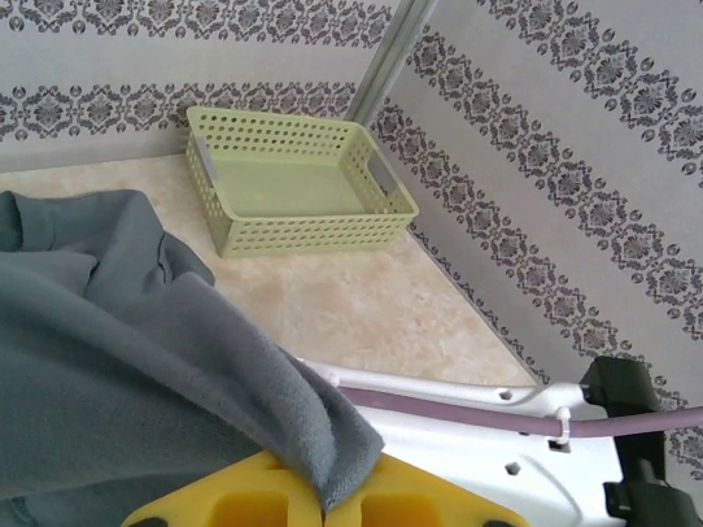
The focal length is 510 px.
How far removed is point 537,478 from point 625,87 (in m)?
0.589

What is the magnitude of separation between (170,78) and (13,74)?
181 millimetres

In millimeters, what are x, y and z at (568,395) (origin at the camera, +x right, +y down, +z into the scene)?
(94, 57, 224)

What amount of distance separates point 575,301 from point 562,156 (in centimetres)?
20.4

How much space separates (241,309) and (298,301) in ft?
0.256

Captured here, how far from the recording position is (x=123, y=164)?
667mm

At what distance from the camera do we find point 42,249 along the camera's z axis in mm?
515

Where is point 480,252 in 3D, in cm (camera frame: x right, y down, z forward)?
(20.6, -1.7, 83.4)

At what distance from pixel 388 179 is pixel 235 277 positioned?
0.968ft

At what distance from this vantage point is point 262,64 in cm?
72.2

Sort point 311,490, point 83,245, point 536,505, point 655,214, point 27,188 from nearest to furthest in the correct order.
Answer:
point 311,490 < point 536,505 < point 83,245 < point 27,188 < point 655,214

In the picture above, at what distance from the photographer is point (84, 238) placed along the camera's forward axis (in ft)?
1.769

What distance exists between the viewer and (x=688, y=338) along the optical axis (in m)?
0.648

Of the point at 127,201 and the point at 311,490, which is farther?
the point at 127,201

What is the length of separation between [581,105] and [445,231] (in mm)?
283

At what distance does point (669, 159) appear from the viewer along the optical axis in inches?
24.42

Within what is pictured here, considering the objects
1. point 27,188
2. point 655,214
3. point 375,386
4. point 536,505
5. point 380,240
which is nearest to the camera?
point 536,505

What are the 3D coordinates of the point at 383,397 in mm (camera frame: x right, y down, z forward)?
(13, 56, 213)

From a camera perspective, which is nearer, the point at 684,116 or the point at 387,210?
the point at 684,116

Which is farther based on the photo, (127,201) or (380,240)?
(380,240)

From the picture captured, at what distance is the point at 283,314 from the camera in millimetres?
619

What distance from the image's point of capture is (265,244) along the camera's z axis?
0.647m

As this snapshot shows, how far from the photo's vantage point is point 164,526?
6.0cm
